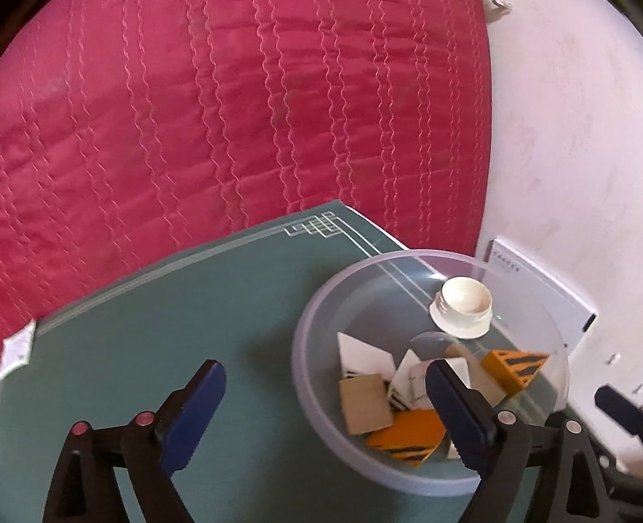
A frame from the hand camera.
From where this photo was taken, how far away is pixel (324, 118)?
Depth: 40.0cm.
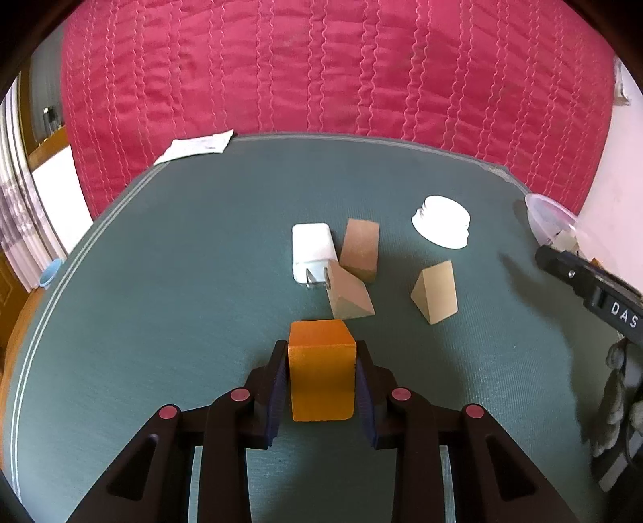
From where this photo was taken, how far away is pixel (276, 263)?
Depth: 18.8cm.
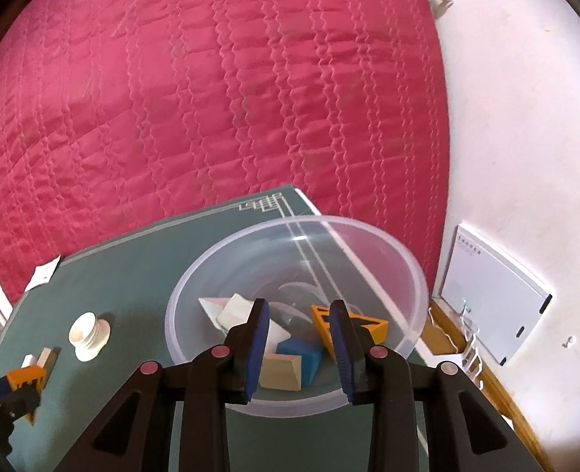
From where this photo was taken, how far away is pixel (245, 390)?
Depth: 6.5cm.
